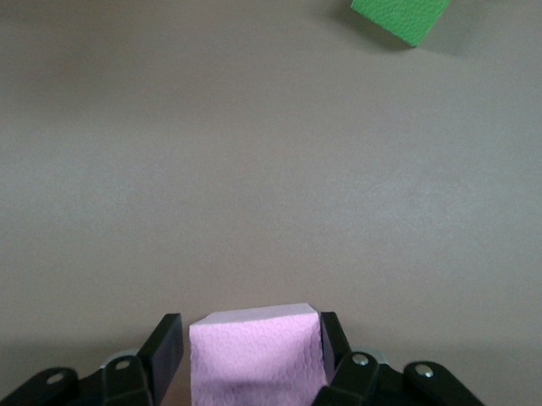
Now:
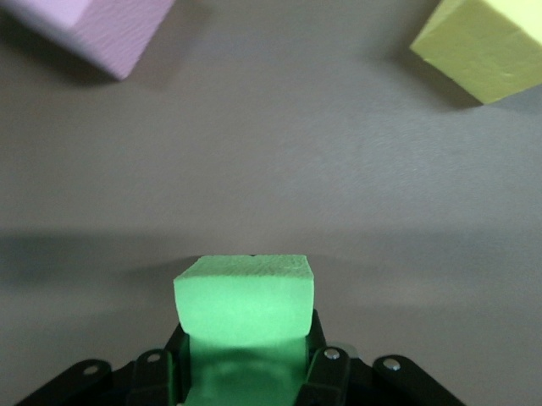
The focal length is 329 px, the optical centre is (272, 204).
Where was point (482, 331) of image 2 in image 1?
[481, 173]
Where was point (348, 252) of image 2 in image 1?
[350, 98]
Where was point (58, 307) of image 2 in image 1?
[96, 133]
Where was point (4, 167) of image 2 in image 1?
[70, 26]
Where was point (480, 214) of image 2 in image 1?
[465, 74]
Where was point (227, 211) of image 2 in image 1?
[246, 62]
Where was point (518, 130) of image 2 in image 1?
[490, 13]
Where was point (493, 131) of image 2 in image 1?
[468, 13]
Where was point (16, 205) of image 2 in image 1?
[74, 53]
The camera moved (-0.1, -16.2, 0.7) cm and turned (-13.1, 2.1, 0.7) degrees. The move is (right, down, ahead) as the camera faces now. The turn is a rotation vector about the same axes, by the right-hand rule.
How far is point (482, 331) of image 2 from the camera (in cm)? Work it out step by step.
Match in image 1: (481, 173)
Lens distortion: small
With the camera's turn undone = (481, 173) rotated by (13.1, -2.1, -0.7) degrees = (473, 93)
Parallax in y = 93 - 331 = -238 px
Pixels from centre = 93 - 204 = -111 px
Depth = (focal length × move down - pixels from centre × move ahead) / parallax = (329 × (-16.2) - (-111) × 0.7) / (-238) = (-5329.8 - (-77.7)) / (-238) = -5252.1 / (-238) = 22.1 cm
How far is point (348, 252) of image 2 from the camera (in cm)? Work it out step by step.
Match in image 1: (350, 98)
Lens distortion: small
With the camera's turn undone = (350, 98) rotated by (13.1, -2.1, -0.7) degrees = (343, 7)
Parallax in y = 7 - 252 = -245 px
Pixels from centre = 7 - 204 = -197 px
Depth = (focal length × move down - pixels from centre × move ahead) / parallax = (329 × (-16.2) - (-197) × 0.7) / (-245) = (-5329.8 - (-137.9)) / (-245) = -5191.9 / (-245) = 21.2 cm
